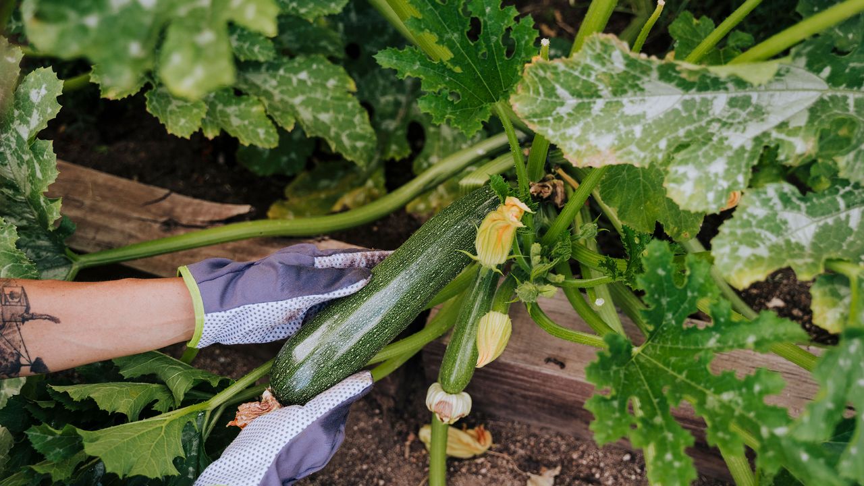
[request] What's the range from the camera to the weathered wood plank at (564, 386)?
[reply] 98.4cm
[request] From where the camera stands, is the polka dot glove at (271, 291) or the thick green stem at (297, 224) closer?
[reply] the polka dot glove
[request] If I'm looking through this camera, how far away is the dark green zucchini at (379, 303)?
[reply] 84.0cm
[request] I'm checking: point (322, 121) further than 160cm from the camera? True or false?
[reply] false
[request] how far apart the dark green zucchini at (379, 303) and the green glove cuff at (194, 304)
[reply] 18.5cm
